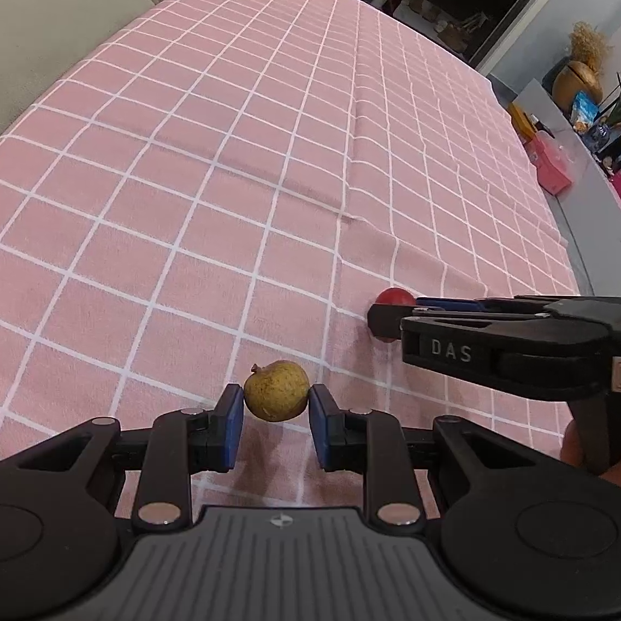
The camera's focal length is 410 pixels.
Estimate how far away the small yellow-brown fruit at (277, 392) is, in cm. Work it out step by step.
True span ≈ 2.3 cm
Edges: (272, 362), (283, 421)
Span in the image = √((283 − 272)² + (421 − 362)²) = 60 px
Depth = focal length × true span ÷ span in the image = 410 × 2.3 ÷ 60 = 15.7 cm
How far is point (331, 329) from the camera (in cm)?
23.0
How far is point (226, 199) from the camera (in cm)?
24.9
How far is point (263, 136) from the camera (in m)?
0.296
